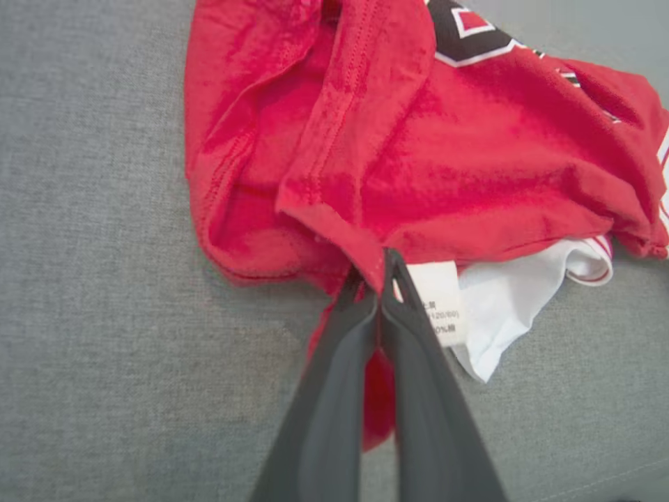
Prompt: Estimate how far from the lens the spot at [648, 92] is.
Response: 22.6 cm

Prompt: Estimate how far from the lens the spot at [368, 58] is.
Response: 15.7 cm

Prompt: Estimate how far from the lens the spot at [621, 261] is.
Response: 20.7 cm

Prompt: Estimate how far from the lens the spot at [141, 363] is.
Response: 13.3 cm

